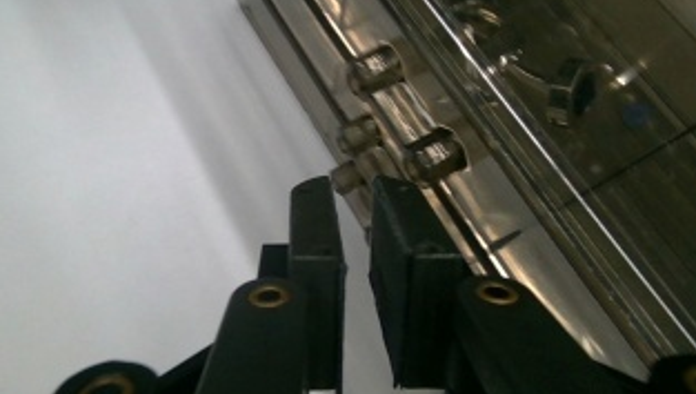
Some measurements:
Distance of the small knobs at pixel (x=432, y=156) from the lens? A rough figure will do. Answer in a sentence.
Measured from the camera, the small knobs at pixel (x=432, y=156) is 97 millimetres away.
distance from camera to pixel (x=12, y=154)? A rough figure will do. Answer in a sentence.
The distance between the lens and pixel (x=12, y=154) is 189 millimetres.
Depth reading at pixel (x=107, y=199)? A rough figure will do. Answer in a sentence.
Relative to the camera, pixel (x=107, y=199) sits at a depth of 187 millimetres.
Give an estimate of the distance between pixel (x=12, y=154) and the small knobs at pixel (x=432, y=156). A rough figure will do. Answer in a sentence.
Measured in 3D, the distance from pixel (x=12, y=154) to the small knobs at pixel (x=432, y=156) is 181 millimetres.
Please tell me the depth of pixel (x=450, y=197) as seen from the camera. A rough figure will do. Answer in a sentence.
From where the picture was taken, pixel (x=450, y=197) is about 96 millimetres away.
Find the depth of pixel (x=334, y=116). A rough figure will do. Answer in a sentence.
Pixel (x=334, y=116) has a depth from the camera of 174 millimetres.
